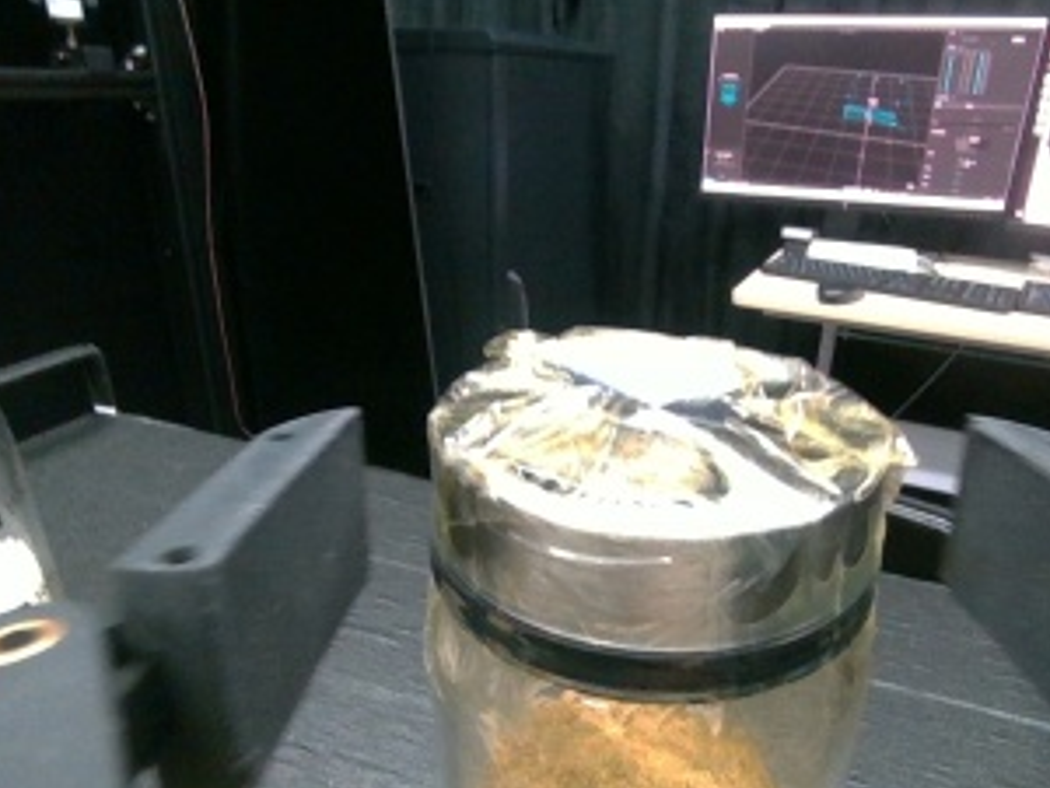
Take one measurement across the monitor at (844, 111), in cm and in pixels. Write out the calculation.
Actual size ≈ 65.6 cm
Endpoints: (710, 108), (1028, 116)
Apparent size = √((1028 − 710)² + (116 − 108)²) = 318 px
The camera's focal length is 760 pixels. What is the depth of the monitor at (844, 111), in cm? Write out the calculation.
Depth = focal length × actual size ÷ apparent size = 760 × 65.6 ÷ 318 = 156.8 cm
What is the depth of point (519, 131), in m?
1.596
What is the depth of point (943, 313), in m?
1.366
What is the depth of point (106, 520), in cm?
28.8
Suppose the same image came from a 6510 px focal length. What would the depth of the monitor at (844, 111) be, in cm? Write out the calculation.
Depth = focal length × actual size ÷ apparent size = 6510 × 65.6 ÷ 318 = 1342.9 cm
